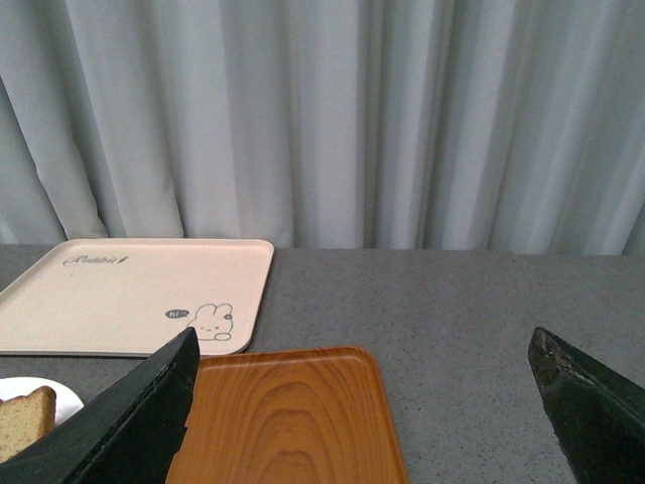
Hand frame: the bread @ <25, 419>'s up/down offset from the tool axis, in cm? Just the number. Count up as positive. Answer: -22.8
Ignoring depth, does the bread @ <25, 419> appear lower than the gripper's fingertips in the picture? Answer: yes
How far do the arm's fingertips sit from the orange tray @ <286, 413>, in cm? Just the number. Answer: 34.5
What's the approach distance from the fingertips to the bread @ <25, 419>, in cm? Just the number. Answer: 14.3
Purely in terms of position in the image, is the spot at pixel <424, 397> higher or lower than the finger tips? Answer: lower
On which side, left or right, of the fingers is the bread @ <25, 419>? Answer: left
